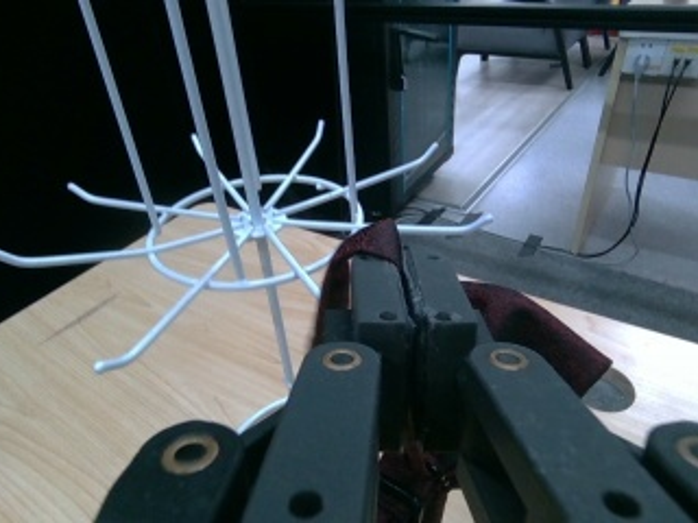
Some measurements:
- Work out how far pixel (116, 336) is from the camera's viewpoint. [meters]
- 0.471 meters
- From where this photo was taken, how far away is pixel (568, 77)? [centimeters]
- 285.0 centimeters
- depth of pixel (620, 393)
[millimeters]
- 363 millimeters
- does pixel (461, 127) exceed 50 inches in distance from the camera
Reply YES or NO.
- YES
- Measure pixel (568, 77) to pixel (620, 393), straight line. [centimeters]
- 299.5 centimeters
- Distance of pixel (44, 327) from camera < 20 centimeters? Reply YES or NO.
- NO
